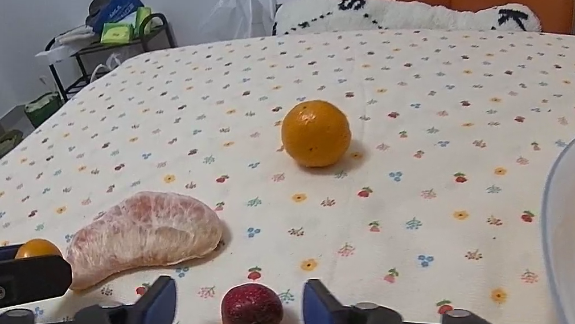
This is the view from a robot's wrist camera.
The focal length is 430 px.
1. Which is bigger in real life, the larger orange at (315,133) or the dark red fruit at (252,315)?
The larger orange
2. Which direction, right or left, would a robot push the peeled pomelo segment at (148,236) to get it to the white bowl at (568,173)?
Right
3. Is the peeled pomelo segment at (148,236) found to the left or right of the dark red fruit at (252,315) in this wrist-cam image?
Left
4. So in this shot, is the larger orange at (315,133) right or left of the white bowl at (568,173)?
Left
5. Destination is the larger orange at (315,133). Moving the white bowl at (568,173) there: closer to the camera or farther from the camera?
Farther
